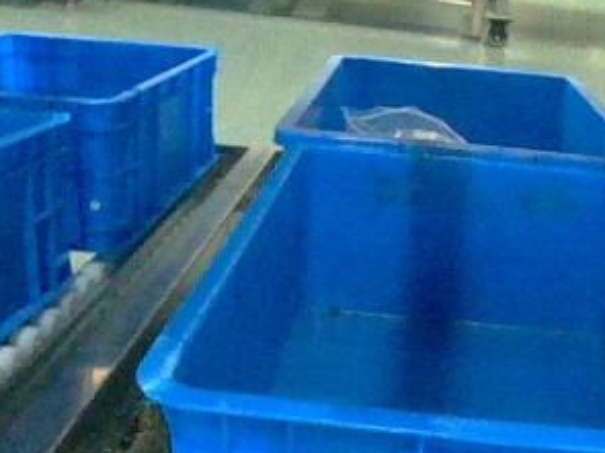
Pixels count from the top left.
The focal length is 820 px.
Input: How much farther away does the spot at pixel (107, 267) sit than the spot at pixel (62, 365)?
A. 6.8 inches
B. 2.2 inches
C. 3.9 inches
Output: A
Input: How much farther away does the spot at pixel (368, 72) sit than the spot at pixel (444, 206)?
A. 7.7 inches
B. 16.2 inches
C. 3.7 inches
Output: B
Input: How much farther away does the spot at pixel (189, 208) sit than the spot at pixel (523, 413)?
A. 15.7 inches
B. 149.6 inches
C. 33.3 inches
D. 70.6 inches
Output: A
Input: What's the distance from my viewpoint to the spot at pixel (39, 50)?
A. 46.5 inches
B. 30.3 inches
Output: A
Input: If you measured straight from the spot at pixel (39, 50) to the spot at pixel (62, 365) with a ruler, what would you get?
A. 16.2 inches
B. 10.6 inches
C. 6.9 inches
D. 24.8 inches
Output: D
